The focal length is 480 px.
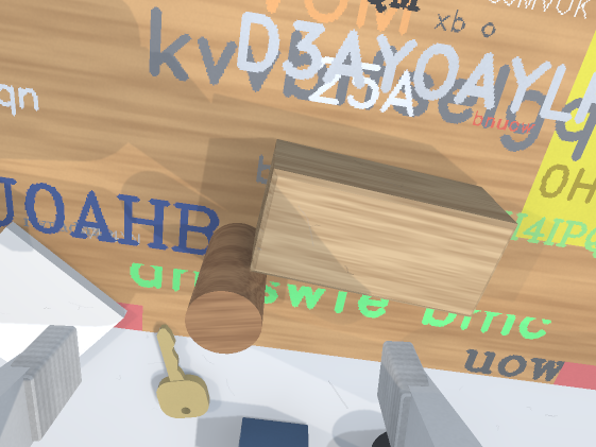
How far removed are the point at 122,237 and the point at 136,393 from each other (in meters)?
0.076

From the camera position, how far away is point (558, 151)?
0.521 ft

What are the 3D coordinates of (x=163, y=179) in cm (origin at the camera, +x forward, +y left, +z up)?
(16.1, 4.5, 1.5)

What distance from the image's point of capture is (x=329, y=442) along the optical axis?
217mm

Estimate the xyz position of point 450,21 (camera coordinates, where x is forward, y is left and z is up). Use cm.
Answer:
(14.2, -4.4, 5.8)

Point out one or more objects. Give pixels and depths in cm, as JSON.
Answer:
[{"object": "key", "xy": [179, 385], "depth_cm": 19.5}, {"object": "tile", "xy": [26, 297], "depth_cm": 17.5}, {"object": "block", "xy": [378, 229], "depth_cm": 13.4}, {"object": "cylinder", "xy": [227, 293], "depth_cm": 12.9}]

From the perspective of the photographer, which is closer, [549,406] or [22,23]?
[22,23]

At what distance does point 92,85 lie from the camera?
147mm

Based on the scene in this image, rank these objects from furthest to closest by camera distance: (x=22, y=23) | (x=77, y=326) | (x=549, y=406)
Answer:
(x=549, y=406) → (x=77, y=326) → (x=22, y=23)

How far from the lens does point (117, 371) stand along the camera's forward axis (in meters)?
0.198

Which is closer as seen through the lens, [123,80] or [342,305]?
[123,80]

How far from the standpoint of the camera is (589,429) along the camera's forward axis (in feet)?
0.705

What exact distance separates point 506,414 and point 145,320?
0.519 feet

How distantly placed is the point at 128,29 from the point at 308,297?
10.8 centimetres

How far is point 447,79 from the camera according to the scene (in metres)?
0.148

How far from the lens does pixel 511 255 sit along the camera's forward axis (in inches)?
6.89

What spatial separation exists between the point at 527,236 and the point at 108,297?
154 mm

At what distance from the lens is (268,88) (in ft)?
0.488
